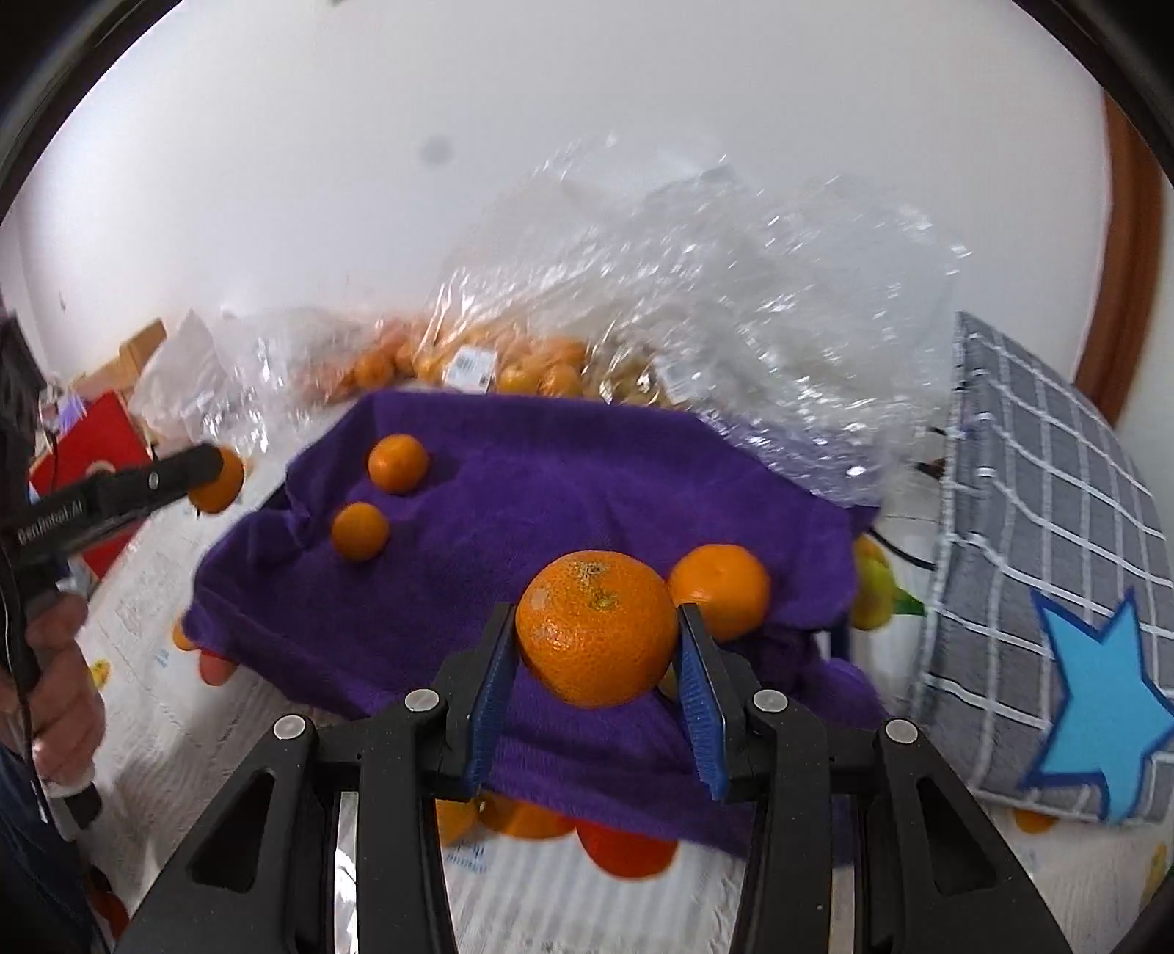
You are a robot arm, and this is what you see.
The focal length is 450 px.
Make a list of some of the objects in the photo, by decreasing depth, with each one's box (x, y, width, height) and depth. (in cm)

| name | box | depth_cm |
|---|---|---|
| purple cloth | [184, 391, 699, 461] | 27.6 |
| clear plastic bag | [415, 141, 551, 364] | 23.9 |

